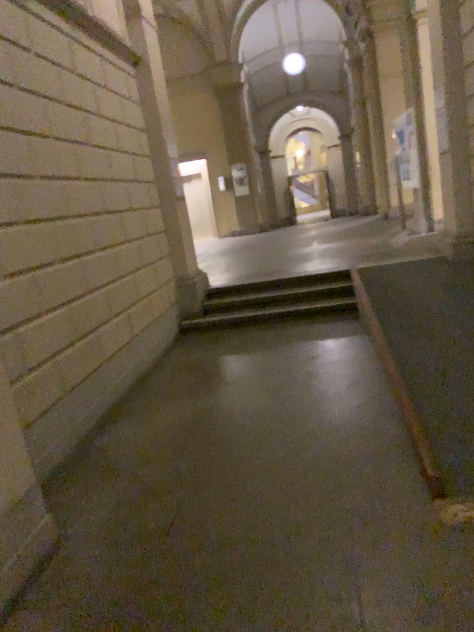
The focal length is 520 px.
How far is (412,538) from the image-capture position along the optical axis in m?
2.05

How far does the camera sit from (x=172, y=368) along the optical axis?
187 inches

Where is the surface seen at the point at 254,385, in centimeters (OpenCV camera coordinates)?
(14, 59, 400)

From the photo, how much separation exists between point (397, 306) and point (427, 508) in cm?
273

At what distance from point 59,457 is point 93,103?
2.92 metres

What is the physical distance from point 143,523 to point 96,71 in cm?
384

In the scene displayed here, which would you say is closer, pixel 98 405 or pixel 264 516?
pixel 264 516

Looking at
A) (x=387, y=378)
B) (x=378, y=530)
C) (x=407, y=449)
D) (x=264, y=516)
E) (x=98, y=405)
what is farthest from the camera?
(x=98, y=405)

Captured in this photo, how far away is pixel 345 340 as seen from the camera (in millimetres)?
4750

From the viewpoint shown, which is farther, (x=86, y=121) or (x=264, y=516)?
(x=86, y=121)

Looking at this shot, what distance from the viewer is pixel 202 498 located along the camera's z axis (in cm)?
254

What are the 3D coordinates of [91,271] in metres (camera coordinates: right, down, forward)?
(-1.09, -0.28, 3.91)

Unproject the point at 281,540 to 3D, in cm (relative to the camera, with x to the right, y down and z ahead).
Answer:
(19, 96, 214)

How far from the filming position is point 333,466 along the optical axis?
8.69ft

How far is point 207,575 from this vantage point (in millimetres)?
2010

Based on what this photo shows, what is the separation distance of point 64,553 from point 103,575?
0.90ft

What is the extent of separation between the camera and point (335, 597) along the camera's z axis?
1802 millimetres

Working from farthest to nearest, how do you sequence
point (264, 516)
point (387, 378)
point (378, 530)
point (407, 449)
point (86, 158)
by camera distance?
point (86, 158)
point (387, 378)
point (407, 449)
point (264, 516)
point (378, 530)

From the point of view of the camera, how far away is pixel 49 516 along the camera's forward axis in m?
2.39

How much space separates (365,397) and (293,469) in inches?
37.9

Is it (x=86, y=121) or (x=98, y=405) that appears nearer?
(x=98, y=405)

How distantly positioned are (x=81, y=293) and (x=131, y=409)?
0.94 m

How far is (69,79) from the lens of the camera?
3965mm
